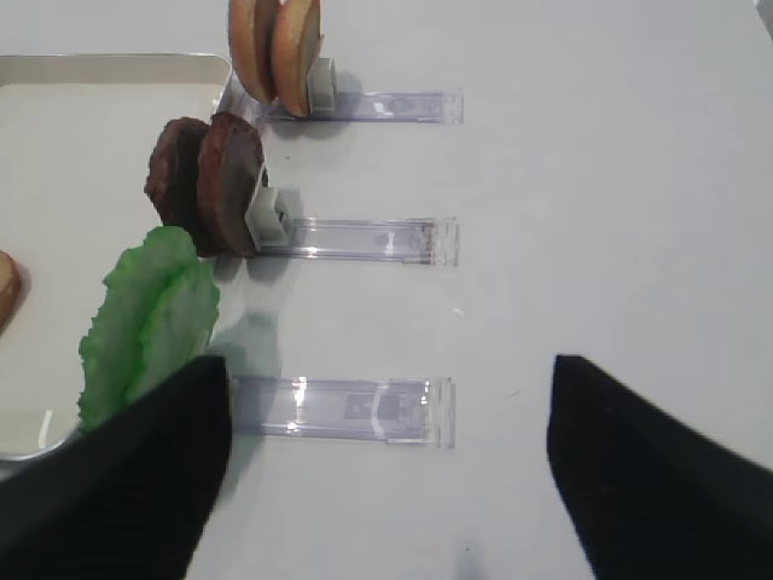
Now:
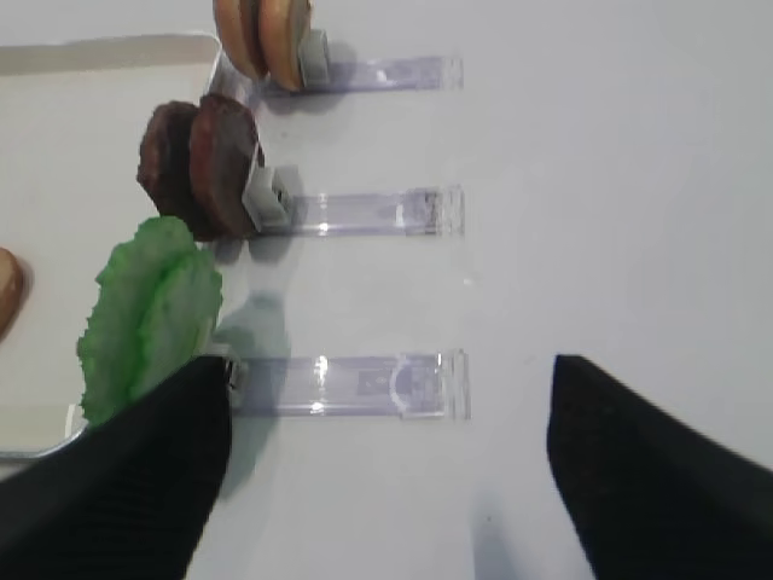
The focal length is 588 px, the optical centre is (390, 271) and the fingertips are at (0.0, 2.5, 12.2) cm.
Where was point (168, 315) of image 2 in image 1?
[168, 323]
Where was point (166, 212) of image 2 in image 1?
[171, 223]
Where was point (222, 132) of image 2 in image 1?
[231, 150]
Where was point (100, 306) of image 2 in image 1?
[106, 307]
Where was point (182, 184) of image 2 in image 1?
[189, 197]
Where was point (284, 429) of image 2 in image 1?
[270, 447]
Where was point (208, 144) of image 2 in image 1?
[217, 160]
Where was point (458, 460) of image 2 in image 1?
[440, 489]
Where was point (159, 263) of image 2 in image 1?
[164, 271]
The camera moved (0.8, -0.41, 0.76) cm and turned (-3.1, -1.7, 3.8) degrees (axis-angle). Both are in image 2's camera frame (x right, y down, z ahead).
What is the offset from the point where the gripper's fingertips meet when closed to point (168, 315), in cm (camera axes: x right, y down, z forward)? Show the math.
In image 1: (168, 323)
Lens distortion: small
Corrected for the turn = (168, 323) rotated by (3.1, 1.7, -3.8) degrees = (191, 304)
Disparity in x = 191 - 168 = 23 px
Pixels from centre = 191 - 390 = -199 px
Depth = (focal length × move right - pixels from centre × move ahead) / disparity = (588 × 0.8 - (-199) × 0.76) / 23 = (470.4 - (-151.24)) / 23 = 621.64 / 23 = 27.0 cm
Right of the camera = (x - centre x) × depth / focal length = (168 - 390) × 27.0 / 588 = -10.2 cm
Down from the camera = (y - centre y) × depth / focal length = (315 - 271) × 27.0 / 588 = 2.0 cm
Offset = (right, down, depth) - fingertips = (-10.2, 2.0, 27.0) - (0.0, 2.5, 12.2) = (-10.2, -0.5, 14.8) cm
Between the fingers? no
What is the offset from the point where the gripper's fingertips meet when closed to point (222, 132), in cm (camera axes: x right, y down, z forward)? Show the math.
In image 1: (231, 150)
Lens distortion: small
Corrected for the turn = (231, 150) rotated by (3.1, 1.7, -3.8) degrees = (239, 128)
Disparity in x = 239 - 222 = 17 px
Pixels from centre = 239 - 390 = -151 px
Depth = (focal length × move right - pixels from centre × move ahead) / disparity = (588 × 0.8 - (-151) × 0.76) / 17 = (470.4 - (-114.76)) / 17 = 585.16 / 17 = 34.4 cm
Right of the camera = (x - centre x) × depth / focal length = (222 - 390) × 34.4 / 588 = -9.8 cm
Down from the camera = (y - centre y) × depth / focal length = (132 - 271) × 34.4 / 588 = -8.1 cm
Offset = (right, down, depth) - fingertips = (-9.8, -8.1, 34.4) - (0.0, 2.5, 12.2) = (-9.8, -10.6, 22.2) cm
Between the fingers? no
